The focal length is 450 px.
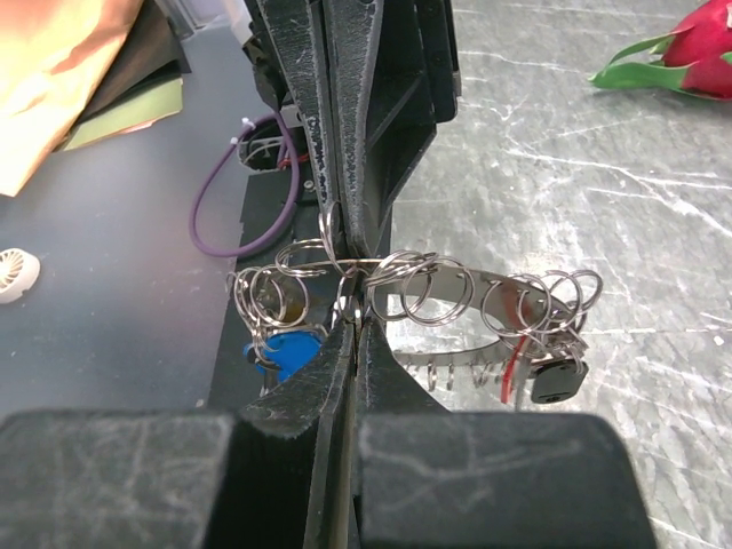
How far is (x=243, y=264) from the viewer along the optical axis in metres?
0.45

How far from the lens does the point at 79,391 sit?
42.3 centimetres

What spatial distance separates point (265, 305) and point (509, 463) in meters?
0.14

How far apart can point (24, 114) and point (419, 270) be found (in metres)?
0.69

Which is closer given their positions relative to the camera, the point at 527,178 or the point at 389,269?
the point at 389,269

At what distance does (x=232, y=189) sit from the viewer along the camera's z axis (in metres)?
0.51

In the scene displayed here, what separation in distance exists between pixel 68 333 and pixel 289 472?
51.4 cm

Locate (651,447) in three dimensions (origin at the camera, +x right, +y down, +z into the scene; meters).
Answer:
(0.193, 0.122, 0.310)

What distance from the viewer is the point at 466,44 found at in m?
0.55

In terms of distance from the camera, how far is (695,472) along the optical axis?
29.8 centimetres

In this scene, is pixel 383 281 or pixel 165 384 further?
pixel 165 384

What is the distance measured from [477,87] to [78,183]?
51.0 cm

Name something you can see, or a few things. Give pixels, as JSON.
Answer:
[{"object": "black key", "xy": [557, 379]}, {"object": "split ring", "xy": [356, 311]}, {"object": "red tag", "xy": [508, 372]}, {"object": "blue key", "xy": [286, 350]}]

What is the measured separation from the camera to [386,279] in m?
0.14

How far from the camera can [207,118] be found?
0.58m

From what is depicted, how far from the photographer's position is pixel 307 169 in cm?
49.0

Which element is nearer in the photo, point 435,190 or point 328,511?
point 328,511

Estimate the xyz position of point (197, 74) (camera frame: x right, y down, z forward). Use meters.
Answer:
(-0.250, -0.278, 0.629)
